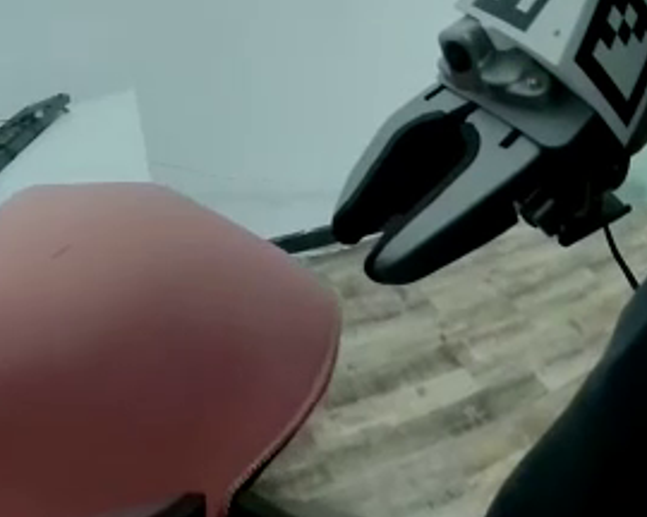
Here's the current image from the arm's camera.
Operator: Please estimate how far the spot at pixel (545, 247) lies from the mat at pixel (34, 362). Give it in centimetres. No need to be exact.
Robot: About 197 centimetres.
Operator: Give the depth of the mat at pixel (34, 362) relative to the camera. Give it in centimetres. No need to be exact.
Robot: About 15 centimetres.
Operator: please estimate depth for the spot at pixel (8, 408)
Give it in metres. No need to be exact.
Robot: About 0.12 metres.
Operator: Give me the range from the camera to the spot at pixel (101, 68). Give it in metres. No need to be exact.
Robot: About 0.78 metres.
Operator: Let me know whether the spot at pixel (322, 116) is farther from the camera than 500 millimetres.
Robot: Yep.
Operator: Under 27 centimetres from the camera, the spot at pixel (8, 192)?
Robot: Nope.
